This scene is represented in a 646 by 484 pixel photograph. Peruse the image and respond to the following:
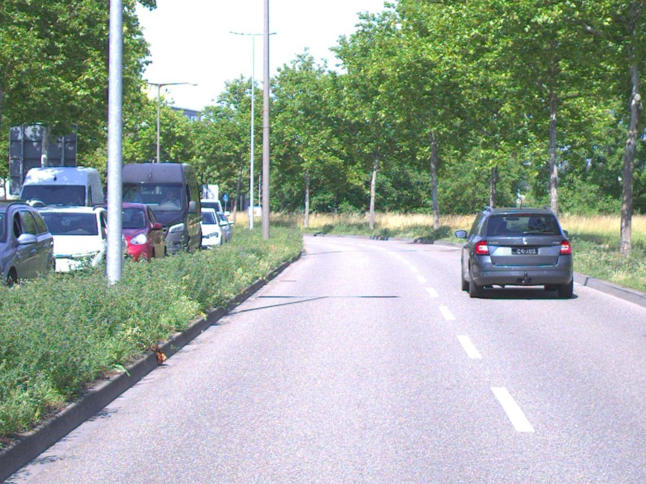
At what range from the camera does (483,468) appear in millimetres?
10960

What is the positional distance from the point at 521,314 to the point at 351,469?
51.1 ft

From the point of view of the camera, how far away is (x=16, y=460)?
33.0 feet

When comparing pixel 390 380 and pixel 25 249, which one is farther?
pixel 25 249

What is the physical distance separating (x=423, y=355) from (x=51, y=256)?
770cm

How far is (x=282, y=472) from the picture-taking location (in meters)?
10.9

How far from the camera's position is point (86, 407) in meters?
13.0

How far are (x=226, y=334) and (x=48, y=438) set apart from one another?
36.1 feet

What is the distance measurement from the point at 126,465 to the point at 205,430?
1.75 metres

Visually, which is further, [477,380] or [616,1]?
[616,1]

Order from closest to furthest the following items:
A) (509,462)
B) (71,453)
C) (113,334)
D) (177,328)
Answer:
(509,462) → (71,453) → (113,334) → (177,328)

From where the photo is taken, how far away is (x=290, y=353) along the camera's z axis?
1964 centimetres

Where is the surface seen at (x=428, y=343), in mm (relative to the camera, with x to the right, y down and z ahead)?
(1188, 1132, 20840)

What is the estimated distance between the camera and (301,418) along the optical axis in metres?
13.5

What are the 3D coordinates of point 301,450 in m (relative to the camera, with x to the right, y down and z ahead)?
(-0.14, 1.32, 11.83)

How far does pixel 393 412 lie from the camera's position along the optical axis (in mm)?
14049

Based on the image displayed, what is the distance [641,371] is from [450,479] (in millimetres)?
7085

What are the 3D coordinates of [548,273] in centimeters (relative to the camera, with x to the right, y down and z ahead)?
(344, 47, 2810)

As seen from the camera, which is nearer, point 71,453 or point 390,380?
point 71,453

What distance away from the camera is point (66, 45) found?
185 ft

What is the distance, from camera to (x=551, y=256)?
28.4 metres

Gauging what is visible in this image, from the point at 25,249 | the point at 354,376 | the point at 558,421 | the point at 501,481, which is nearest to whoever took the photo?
the point at 501,481

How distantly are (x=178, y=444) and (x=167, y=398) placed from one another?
9.74 ft
